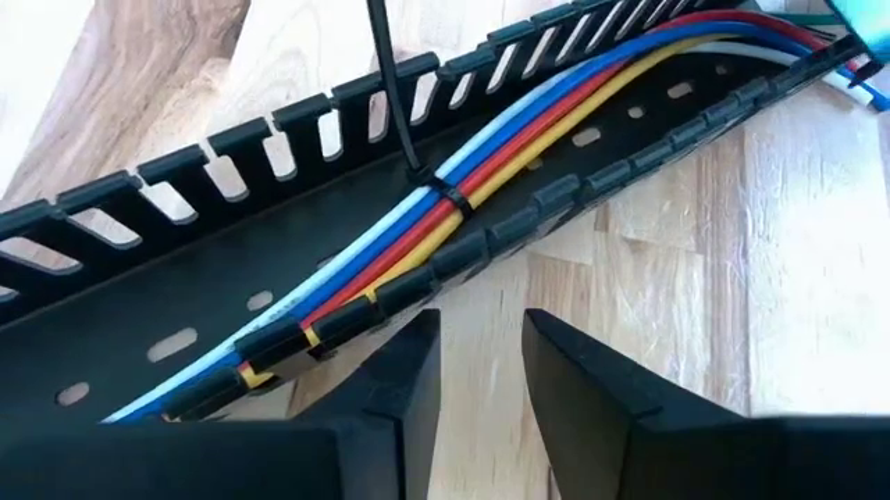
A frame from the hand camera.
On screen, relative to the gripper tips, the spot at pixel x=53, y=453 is lower.
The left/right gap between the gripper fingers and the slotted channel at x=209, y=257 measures 8 centimetres to the left.
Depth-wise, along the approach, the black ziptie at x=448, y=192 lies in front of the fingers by 3 centimetres.
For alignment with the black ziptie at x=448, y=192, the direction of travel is left.
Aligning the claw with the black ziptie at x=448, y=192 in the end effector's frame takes 1 centimetre to the left and 3 centimetres up.
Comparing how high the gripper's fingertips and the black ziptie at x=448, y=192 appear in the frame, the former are lower.
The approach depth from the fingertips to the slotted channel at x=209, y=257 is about 2 centimetres.
